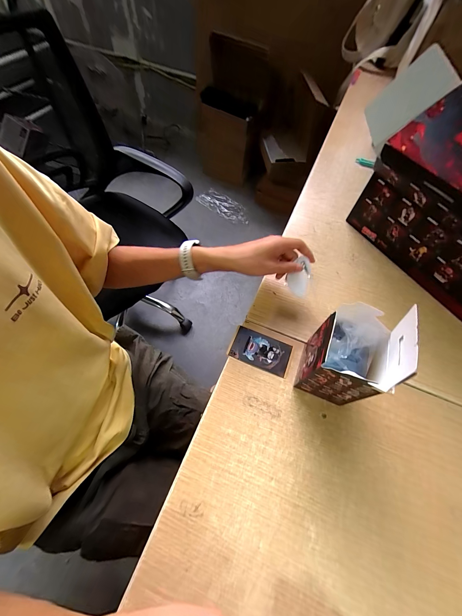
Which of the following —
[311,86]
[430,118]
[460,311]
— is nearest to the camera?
[430,118]

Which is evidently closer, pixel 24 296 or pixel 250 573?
pixel 24 296

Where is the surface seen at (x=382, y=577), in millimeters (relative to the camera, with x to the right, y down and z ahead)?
(177, 315, 288)

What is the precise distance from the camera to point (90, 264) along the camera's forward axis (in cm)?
37.4

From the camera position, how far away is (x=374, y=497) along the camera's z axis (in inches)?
12.72

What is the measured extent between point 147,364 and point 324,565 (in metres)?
0.423

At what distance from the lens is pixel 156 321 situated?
1.217 meters

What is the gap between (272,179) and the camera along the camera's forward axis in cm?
145.0

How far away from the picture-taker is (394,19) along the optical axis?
72.8 centimetres

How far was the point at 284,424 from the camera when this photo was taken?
0.359 m

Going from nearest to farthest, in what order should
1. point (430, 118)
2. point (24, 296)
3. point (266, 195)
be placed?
1. point (24, 296)
2. point (430, 118)
3. point (266, 195)

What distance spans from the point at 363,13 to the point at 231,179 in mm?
1001

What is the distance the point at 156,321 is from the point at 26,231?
3.206ft

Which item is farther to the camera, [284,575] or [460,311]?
[460,311]

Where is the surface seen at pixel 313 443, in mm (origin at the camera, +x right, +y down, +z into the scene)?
(117, 193, 350)

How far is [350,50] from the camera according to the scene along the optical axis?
2.579 ft

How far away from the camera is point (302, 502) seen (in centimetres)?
31.9

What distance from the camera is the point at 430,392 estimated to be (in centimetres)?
38.7

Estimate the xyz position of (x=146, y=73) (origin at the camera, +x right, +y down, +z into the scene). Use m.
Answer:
(-0.490, -1.366, 1.430)

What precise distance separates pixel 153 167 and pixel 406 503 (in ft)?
3.104

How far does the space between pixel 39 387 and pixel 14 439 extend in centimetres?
5.6

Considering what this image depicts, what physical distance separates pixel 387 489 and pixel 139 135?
6.198ft

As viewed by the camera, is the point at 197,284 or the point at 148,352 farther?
the point at 197,284
